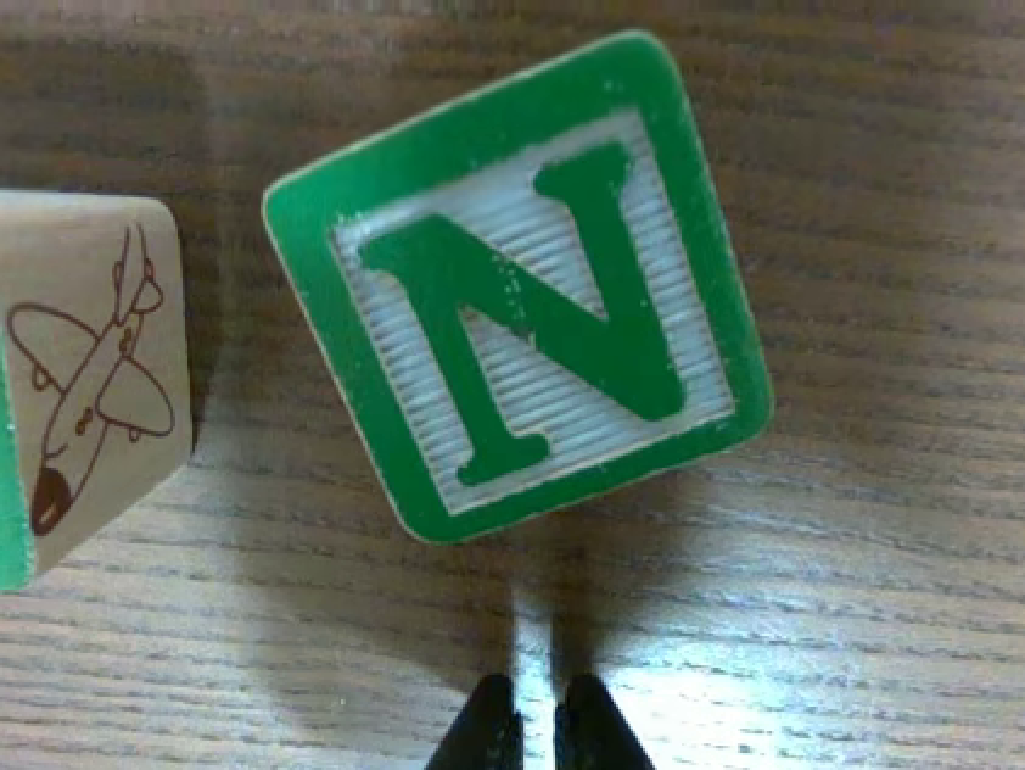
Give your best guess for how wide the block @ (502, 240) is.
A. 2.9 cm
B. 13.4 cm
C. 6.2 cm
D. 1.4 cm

A.

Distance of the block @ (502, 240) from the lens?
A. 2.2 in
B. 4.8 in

A.

